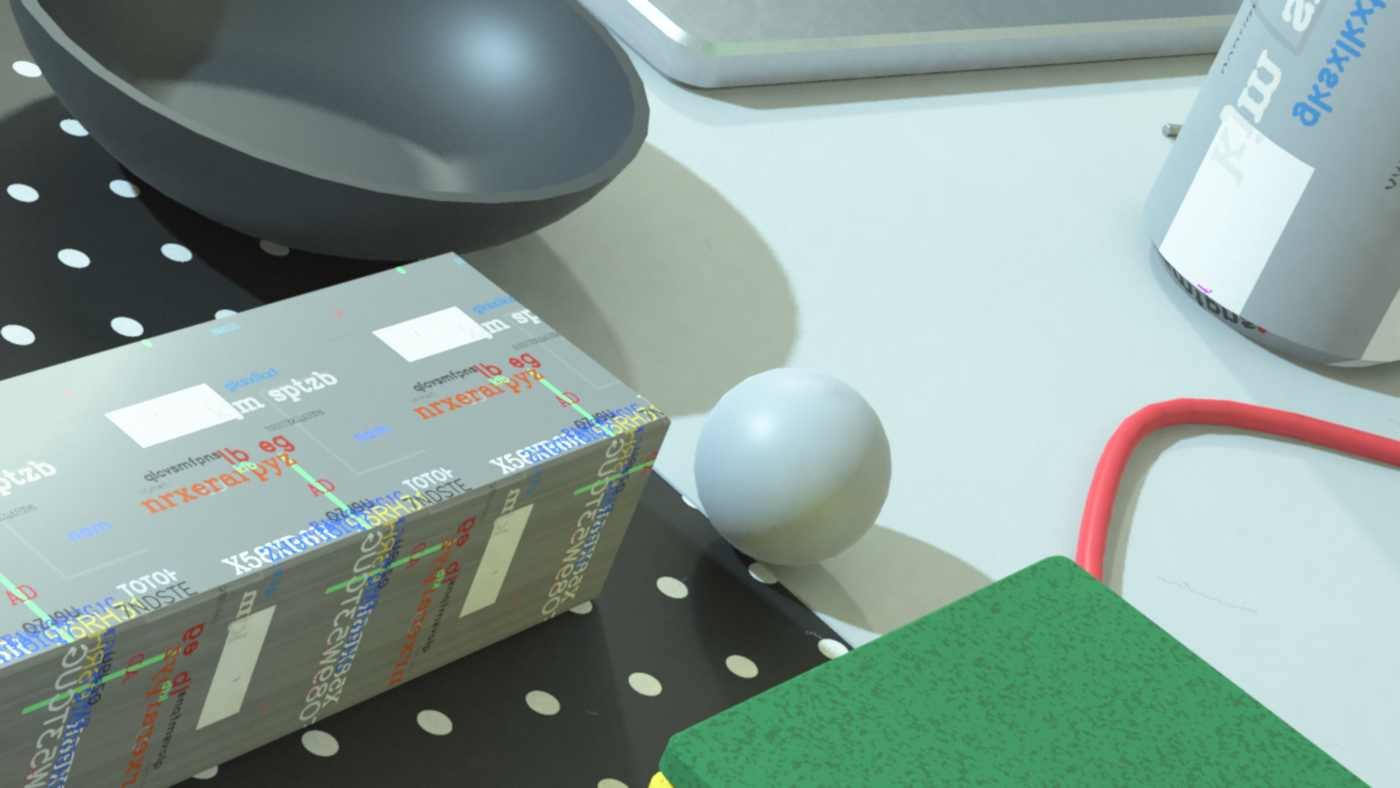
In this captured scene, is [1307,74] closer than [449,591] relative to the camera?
No

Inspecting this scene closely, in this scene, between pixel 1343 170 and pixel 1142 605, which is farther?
pixel 1343 170

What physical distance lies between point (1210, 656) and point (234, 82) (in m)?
0.214

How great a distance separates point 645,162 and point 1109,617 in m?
0.193

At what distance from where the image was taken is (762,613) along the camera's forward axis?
1.677 feet

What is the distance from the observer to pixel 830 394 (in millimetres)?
509

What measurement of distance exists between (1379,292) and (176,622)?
33.2 cm

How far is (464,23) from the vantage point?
611 millimetres

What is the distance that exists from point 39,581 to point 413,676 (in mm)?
84

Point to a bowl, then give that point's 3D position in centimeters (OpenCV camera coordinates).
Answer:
(351,112), at (-6.8, -5.5, 59.7)

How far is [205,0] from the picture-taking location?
600 millimetres

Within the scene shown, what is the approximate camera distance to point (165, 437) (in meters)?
0.427

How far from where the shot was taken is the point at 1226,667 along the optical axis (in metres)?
0.547

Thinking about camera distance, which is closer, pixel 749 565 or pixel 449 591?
pixel 449 591

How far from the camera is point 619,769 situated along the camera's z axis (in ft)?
1.519

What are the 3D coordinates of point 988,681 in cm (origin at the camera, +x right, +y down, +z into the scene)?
(4.2, 4.2, 44.8)

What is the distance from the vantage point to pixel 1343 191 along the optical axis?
2.091 feet

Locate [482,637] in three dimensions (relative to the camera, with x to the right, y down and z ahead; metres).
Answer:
(-0.033, 0.037, 0.473)
